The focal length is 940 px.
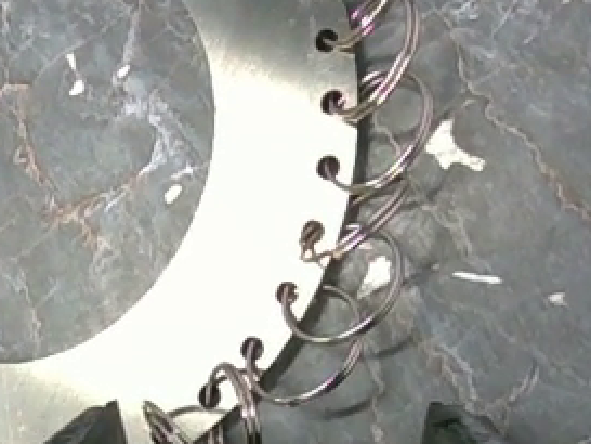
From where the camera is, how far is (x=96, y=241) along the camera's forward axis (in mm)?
180

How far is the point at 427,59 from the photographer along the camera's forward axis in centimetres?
16.5

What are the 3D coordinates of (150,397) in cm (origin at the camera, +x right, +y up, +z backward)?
(-2.6, -3.2, -16.8)

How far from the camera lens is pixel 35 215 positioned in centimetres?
18.5

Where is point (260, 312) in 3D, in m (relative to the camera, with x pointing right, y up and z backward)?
(-0.006, -0.016, -0.164)

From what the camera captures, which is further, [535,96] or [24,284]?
[24,284]

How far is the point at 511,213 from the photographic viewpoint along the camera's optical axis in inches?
6.09

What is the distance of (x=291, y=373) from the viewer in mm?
162

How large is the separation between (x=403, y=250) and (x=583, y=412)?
0.129ft

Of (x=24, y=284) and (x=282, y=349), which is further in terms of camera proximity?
(x=24, y=284)

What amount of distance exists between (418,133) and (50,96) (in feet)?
0.25

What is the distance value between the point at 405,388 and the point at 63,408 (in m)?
0.07

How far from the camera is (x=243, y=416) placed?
0.16m

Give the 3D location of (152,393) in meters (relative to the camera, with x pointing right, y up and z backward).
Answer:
(-0.026, -0.031, -0.168)

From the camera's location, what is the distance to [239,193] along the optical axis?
170 millimetres

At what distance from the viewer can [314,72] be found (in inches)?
6.67

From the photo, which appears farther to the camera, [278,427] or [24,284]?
[24,284]

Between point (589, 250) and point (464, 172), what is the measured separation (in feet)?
0.08

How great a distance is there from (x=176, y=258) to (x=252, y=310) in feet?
0.06

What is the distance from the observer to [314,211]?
0.16 metres
